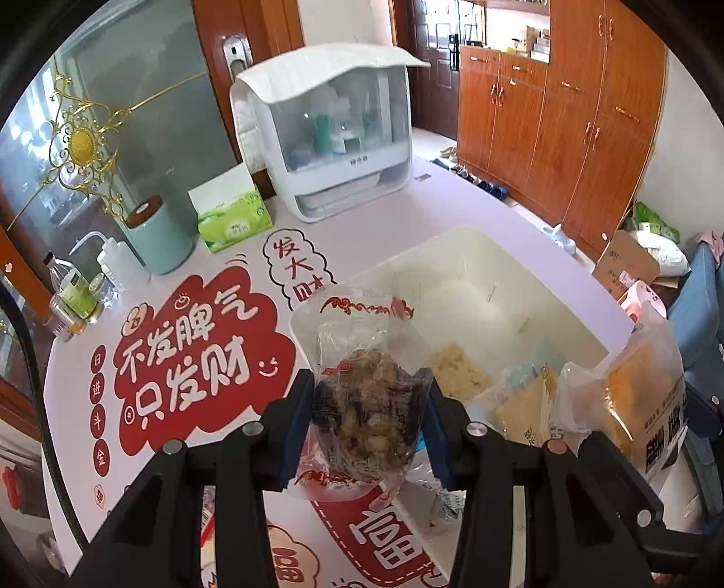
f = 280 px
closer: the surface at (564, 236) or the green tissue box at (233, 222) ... green tissue box at (233, 222)
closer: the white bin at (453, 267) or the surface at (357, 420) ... surface at (357, 420)
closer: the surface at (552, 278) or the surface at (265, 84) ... surface at (265, 84)
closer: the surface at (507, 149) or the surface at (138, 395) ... surface at (138, 395)
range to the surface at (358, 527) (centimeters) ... 20.5
